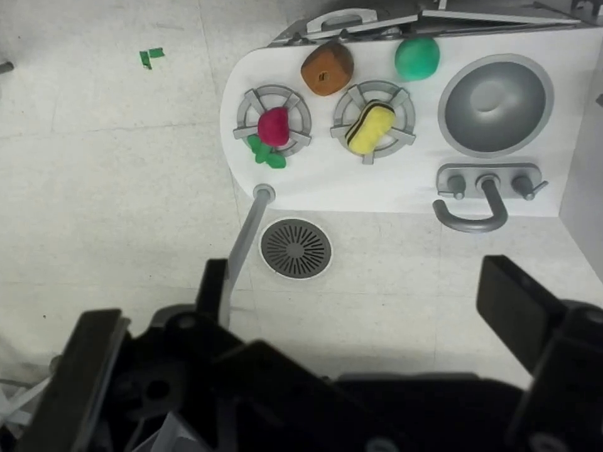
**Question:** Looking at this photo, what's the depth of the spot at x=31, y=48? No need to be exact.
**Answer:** Approx. 1.4 meters.

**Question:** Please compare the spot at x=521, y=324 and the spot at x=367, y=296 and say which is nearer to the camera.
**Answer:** The spot at x=521, y=324.

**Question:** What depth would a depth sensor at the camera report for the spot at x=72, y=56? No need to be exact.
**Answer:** Approx. 1.4 meters.

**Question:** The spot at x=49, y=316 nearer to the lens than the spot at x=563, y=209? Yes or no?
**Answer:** No.

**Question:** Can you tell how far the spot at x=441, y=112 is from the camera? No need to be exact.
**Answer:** Approx. 0.8 meters.

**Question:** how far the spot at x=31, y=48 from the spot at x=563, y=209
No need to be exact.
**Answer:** Approx. 1.5 meters.

